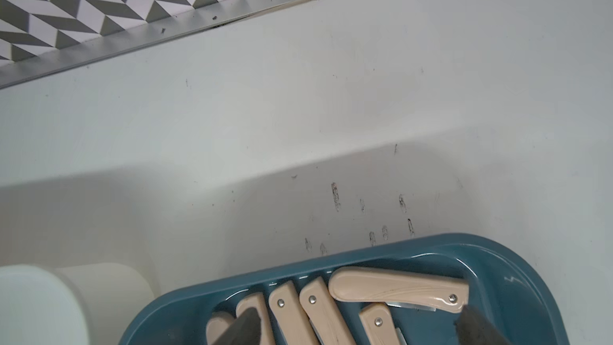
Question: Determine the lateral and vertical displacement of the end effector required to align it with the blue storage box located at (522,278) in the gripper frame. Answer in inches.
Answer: Right by 3.7 inches; down by 1.0 inches.

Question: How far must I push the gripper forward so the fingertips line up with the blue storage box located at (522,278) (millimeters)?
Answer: Around 41 millimeters.

